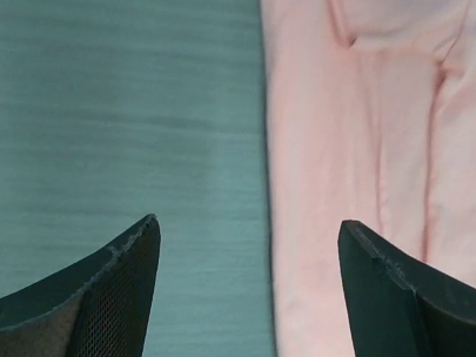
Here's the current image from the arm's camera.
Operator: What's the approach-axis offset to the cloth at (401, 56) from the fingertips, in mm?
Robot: about 224 mm
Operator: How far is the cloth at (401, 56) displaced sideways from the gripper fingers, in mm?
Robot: right: 116 mm
